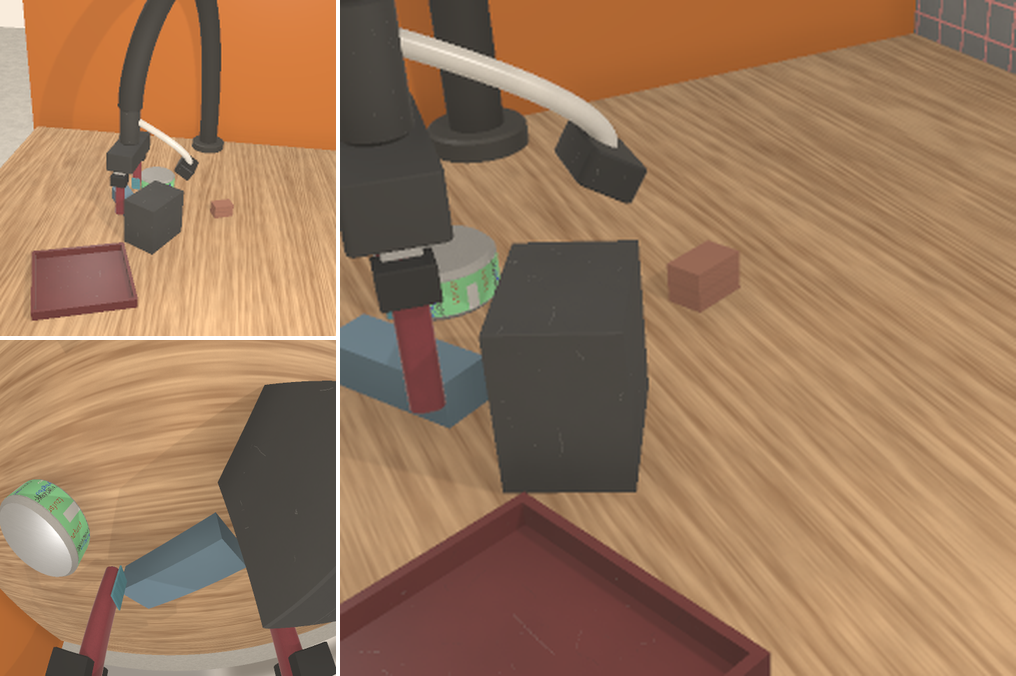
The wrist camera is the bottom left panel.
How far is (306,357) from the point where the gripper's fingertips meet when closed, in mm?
178

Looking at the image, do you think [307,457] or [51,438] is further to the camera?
[51,438]

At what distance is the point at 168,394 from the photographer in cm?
9.8

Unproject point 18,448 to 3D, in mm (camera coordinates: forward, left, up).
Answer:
(120, 126, 49)

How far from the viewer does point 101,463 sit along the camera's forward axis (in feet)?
0.41

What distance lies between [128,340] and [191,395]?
0.05 m

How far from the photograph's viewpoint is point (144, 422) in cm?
10.8

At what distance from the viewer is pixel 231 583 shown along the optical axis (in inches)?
7.27

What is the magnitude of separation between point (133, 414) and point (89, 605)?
0.26 m

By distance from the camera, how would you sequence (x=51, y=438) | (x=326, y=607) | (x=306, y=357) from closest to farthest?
1. (x=326, y=607)
2. (x=306, y=357)
3. (x=51, y=438)

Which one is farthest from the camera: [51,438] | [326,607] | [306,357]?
[51,438]

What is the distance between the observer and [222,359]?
0.273 ft

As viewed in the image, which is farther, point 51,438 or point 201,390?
point 51,438

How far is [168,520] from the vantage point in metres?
0.15

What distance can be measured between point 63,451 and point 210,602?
0.22 m

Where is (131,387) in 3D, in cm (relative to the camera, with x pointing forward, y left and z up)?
(9.7, 2.4, 7.2)

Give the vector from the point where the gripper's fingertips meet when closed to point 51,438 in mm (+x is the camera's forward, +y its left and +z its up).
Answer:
(-22, 102, 101)

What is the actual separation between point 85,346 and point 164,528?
5.71 inches

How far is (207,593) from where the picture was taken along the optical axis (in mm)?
196

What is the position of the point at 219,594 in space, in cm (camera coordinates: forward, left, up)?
(19.7, -5.7, -9.9)

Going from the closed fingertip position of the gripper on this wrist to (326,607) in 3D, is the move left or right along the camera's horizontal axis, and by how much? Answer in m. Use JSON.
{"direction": "right", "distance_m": 0.030}

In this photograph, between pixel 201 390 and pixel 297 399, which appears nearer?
pixel 297 399

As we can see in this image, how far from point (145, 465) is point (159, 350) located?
0.244ft

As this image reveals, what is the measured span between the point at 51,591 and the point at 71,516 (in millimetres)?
189

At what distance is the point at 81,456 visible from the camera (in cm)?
12.3

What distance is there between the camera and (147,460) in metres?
0.12
